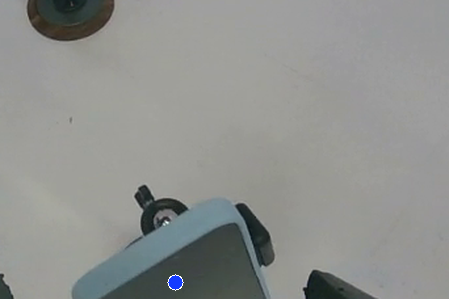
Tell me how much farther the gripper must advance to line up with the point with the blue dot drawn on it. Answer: around 3.6 cm
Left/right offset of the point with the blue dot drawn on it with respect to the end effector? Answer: right 0.6 cm
